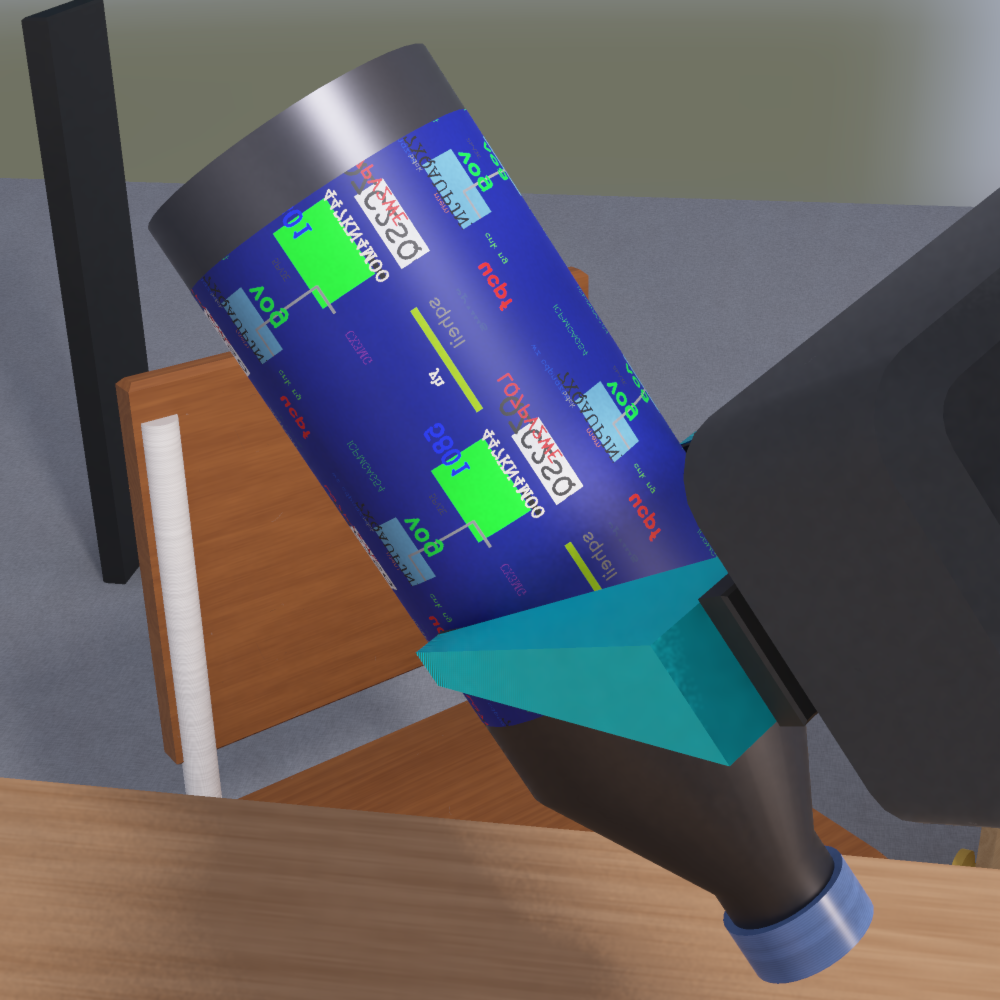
Question: Relative to the camera, is the bottle located at (490, 454) farther off than the surface at (153, 724)?
Answer: no

Question: Estimate how far the surface at (813, 844) lies from the bottle located at (490, 454) in the physical scene. Give it in millimeters.
Answer: 114 mm

Question: I want the one farther from the camera, the surface at (838, 320) or the surface at (634, 292).
Answer: the surface at (634, 292)

Question: The surface at (813, 844) — depth, in millimeters?
Answer: 322 mm

Question: Find the distance between the surface at (220, 849) and the surface at (50, 521). Give it in millimeters.
Answer: 2385 mm

Question: Can you estimate how far the surface at (560, 818) is from the surface at (153, 724), in millimeters?
Answer: 1082 mm

Question: What's the depth to the surface at (220, 849), in millimeters?
Answer: 481 mm

Question: The surface at (50, 521) vs the surface at (560, 818): is the first one nearer the camera?
Answer: no

